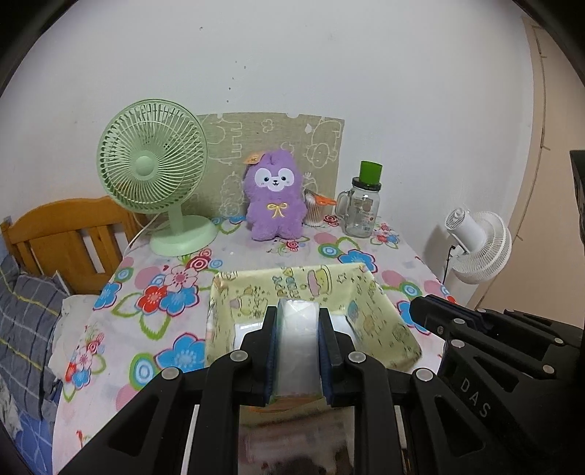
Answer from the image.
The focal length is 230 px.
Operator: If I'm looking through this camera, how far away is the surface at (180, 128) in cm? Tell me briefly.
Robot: Maybe 28.4 cm.
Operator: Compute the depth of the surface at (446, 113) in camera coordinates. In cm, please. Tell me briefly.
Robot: About 50.8 cm.
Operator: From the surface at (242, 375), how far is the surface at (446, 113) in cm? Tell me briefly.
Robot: Close to 85.3 cm.
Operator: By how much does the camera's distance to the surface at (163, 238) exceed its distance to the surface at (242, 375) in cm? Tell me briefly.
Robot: Approximately 38.7 cm.
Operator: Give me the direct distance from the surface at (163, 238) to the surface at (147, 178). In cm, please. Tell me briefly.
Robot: approx 18.8 cm
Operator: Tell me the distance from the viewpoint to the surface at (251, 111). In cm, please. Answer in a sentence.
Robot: I'd say 46.3 cm.
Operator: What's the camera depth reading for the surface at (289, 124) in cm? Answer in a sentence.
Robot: The surface at (289, 124) sits about 49.9 cm away.
